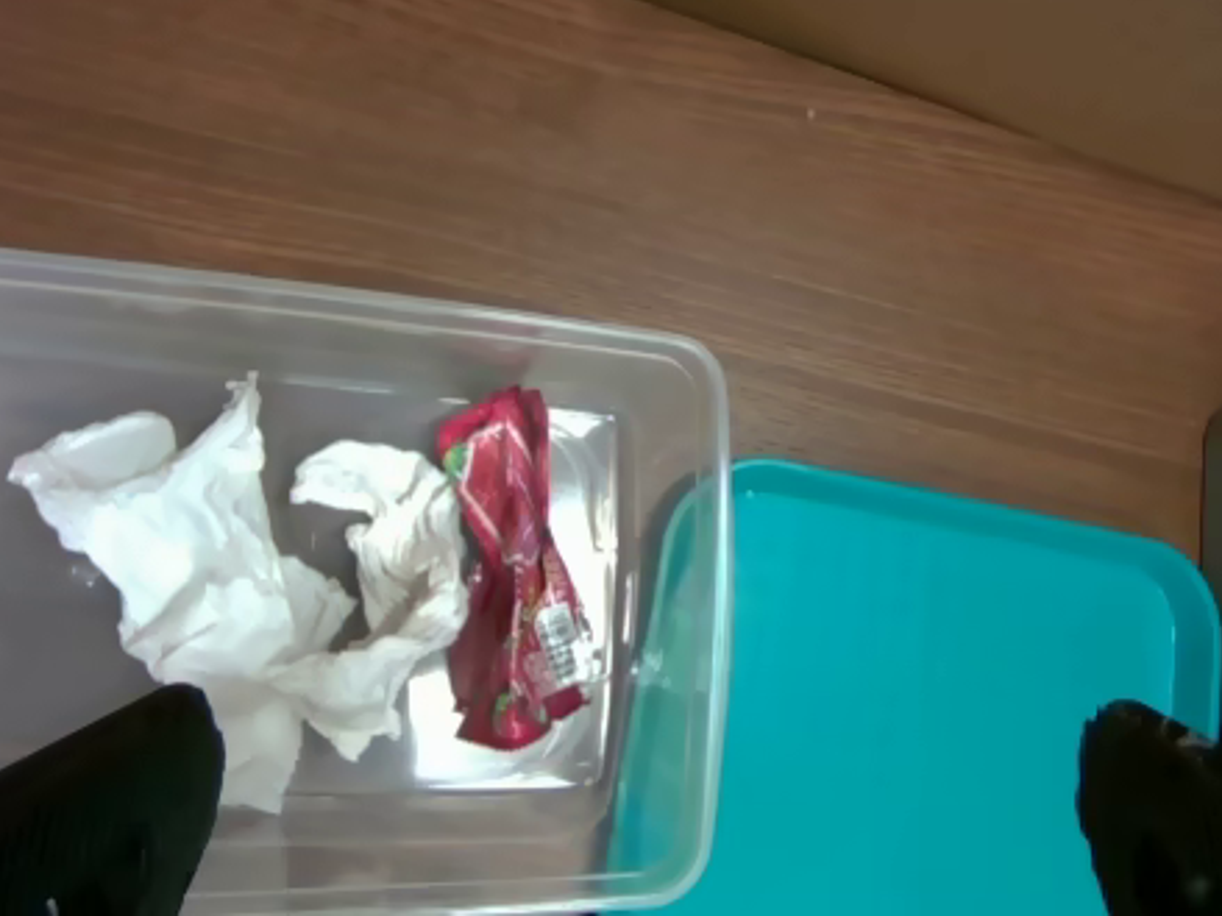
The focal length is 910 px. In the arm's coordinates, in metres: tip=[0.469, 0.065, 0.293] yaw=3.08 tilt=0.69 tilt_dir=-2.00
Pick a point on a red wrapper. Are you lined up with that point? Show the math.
Red wrapper: pixel (519, 655)
Going straight down, the gripper lands at: (457, 620)
Offset right in the image ≈ 0.023 m
Offset up in the image ≈ -0.014 m
Image right, in the arm's axes = (cos(yaw), sin(yaw)) = (cos(3.08), sin(3.08)) = (-0.998, 0.062)
Image up, in the arm's axes = (-sin(yaw), cos(yaw)) = (-0.062, -0.998)
Move = offset right · image right + offset up · image up = 0.023 · (-0.998, 0.062) + (-0.014) · (-0.062, -0.998) = (-0.022, 0.015) m
Target = tip + move = (0.469, 0.065) + (-0.022, 0.015) = (0.447, 0.080) m
Length of the move = √((-0.022)² + 0.015²) = 0.027 m
Lined up (within 0.02 m)? 0.027 ≥ 0.02, so no
